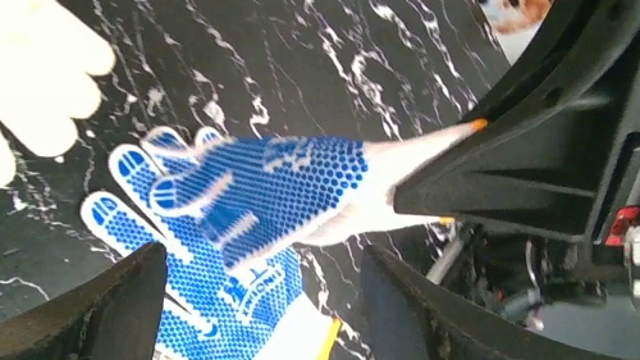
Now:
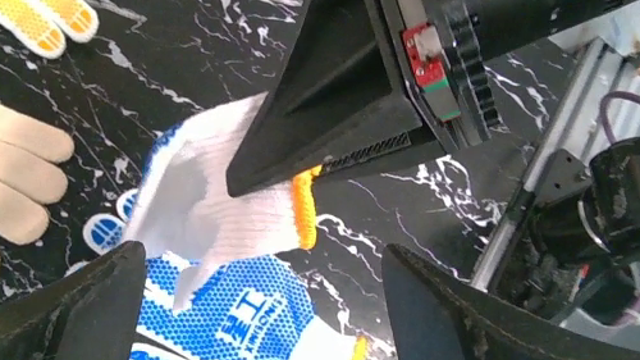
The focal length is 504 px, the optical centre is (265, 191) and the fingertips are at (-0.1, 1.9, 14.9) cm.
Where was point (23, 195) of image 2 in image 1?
[53, 103]
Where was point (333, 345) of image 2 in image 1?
[313, 322]
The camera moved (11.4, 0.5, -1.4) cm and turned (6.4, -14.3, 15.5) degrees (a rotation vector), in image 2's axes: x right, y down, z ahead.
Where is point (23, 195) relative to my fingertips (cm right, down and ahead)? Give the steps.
In image 1: (53, 103)
Lens distortion: small
Corrected for the turn = (53, 103) rotated by (-6.4, 14.3, -15.5) degrees = (182, 203)
Disparity in x = 182 - 23 = 159 px
Pixels from centre = 182 - 265 = -83 px
Depth = (focal length × move right - pixels from centre × move ahead) / disparity = (504 × 11.4 - (-83) × (-1.4)) / 159 = (5745.6 - 116.2) / 159 = 5629.4 / 159 = 35.4 cm
Right of the camera = (x - centre x) × depth / focal length = (23 - 265) × 35.4 / 504 = -17.0 cm
Down from the camera = (y - centre y) × depth / focal length = (195 - 191) × 35.4 / 504 = 0.3 cm
Offset = (right, down, depth) - fingertips = (-17.0, 0.3, 35.4) - (-0.1, 1.9, 14.9) = (-16.9, -1.6, 20.5) cm
Would the fingertips close on that exact spot? no
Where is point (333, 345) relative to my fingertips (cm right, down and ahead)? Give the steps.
In image 1: (313, 322)
Lens distortion: small
Corrected for the turn = (313, 322) rotated by (-6.4, 14.3, -15.5) degrees = (495, 357)
Disparity in x = 495 - 333 = 162 px
Pixels from centre = 495 - 265 = 230 px
Depth = (focal length × move right - pixels from centre × move ahead) / disparity = (504 × 11.4 - 230 × (-1.4)) / 162 = (5745.6 - (-322)) / 162 = 6067.6 / 162 = 37.5 cm
Right of the camera = (x - centre x) × depth / focal length = (333 - 265) × 37.5 / 504 = 5.1 cm
Down from the camera = (y - centre y) × depth / focal length = (345 - 191) × 37.5 / 504 = 11.5 cm
Offset = (right, down, depth) - fingertips = (5.1, 11.5, 37.5) - (-0.1, 1.9, 14.9) = (5.2, 9.6, 22.6) cm
Would the fingertips close on that exact spot? no
